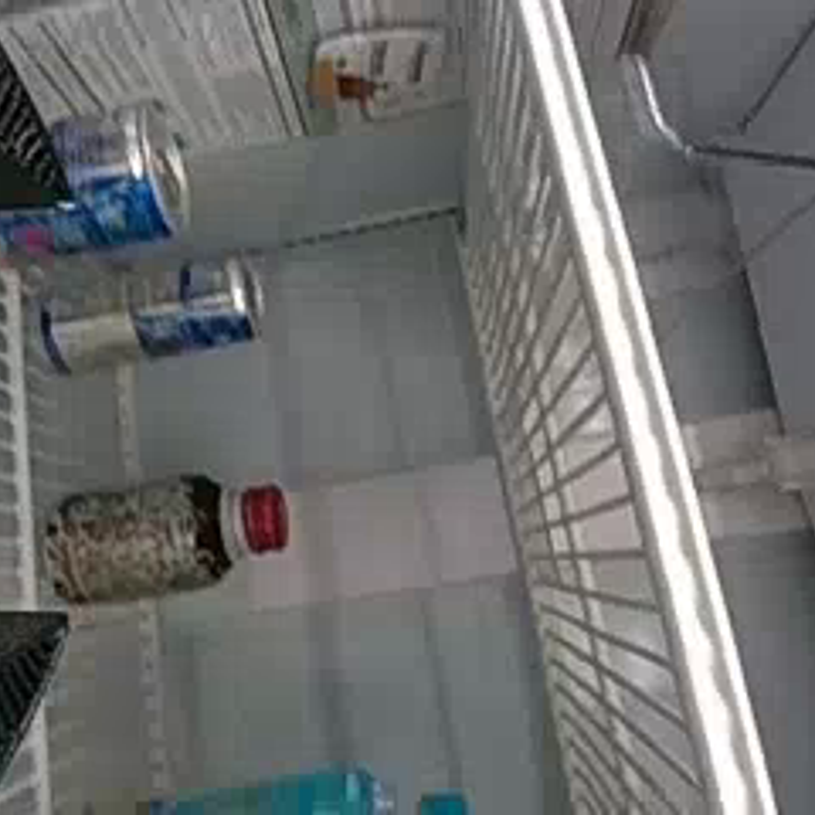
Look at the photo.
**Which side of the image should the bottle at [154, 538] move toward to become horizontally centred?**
right

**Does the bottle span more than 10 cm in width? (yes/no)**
no

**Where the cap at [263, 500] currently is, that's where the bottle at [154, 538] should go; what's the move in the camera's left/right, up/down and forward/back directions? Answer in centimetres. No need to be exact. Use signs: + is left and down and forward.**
-6, -2, 1

